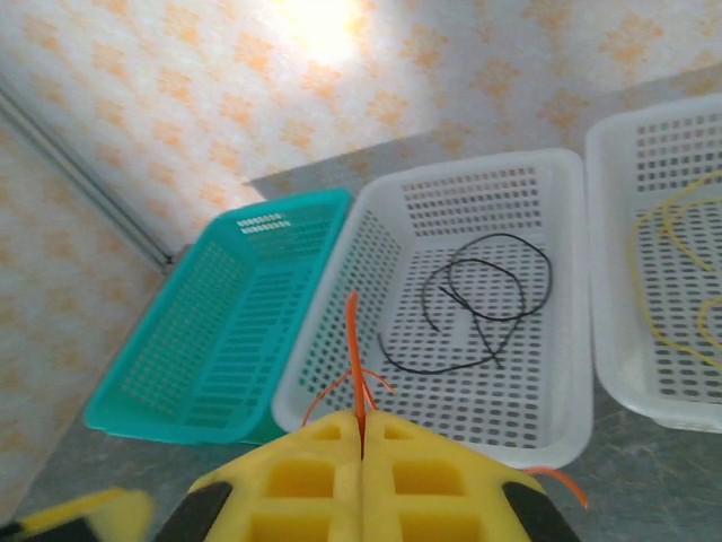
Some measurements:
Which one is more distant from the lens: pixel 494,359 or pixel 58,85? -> Pixel 58,85.
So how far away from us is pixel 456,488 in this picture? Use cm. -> 7.0 centimetres.
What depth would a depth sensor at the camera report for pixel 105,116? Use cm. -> 69.8 centimetres.
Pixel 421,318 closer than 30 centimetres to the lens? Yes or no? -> No.
